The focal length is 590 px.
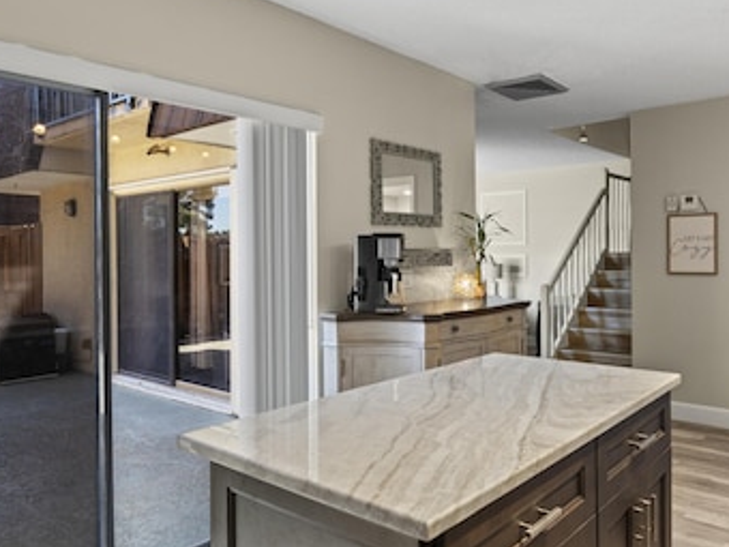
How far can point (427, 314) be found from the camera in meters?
3.01

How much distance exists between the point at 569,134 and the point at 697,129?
179 centimetres

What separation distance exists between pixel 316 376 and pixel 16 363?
1326 millimetres

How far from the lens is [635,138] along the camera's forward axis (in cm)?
474

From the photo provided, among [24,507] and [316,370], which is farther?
[316,370]

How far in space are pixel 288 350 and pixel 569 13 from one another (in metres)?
2.38

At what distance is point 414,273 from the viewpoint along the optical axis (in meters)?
3.67

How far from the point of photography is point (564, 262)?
6.87 meters

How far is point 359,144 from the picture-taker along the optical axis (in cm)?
338

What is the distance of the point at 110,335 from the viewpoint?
2.55 meters

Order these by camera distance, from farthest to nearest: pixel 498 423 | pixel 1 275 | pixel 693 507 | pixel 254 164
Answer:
pixel 254 164 → pixel 693 507 → pixel 1 275 → pixel 498 423

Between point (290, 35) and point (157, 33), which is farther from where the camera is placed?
point (290, 35)

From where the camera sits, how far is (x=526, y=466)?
1113mm

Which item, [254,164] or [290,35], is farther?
[254,164]

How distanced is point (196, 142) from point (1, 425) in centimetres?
288

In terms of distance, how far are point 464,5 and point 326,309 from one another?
1722 millimetres

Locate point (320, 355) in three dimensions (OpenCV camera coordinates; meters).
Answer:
(-0.21, 0.43, 3.22)

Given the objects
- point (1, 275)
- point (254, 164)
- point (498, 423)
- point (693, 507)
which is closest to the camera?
point (498, 423)

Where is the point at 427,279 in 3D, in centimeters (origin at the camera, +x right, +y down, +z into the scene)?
(43, 4, 374)

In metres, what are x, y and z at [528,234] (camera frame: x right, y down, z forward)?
(2.52, -0.59, 8.60)

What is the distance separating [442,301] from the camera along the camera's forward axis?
12.3ft

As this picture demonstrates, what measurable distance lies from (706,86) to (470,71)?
180cm

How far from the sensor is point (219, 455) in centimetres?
131
